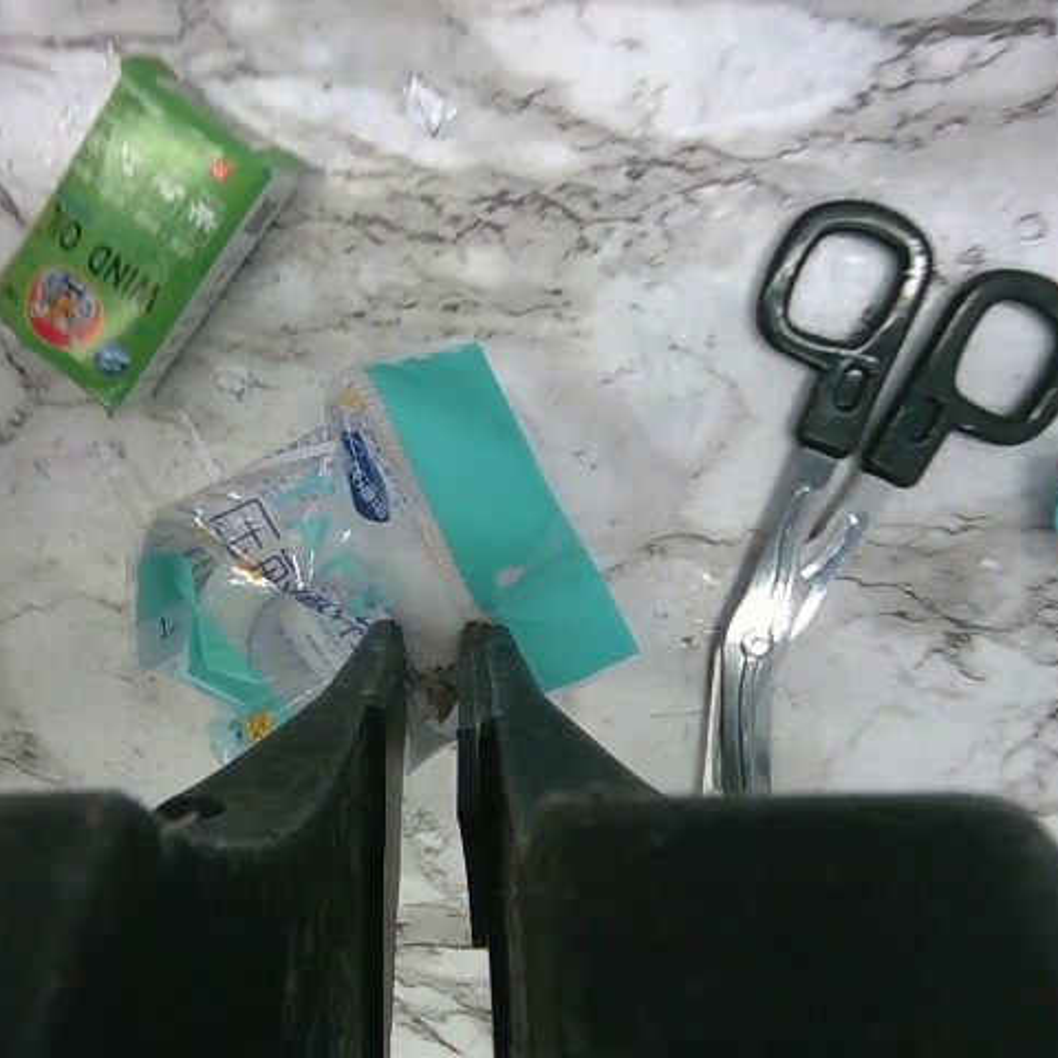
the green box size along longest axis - 6 centimetres
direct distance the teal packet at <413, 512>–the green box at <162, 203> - 8 centimetres
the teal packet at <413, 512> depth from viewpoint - 13 centimetres
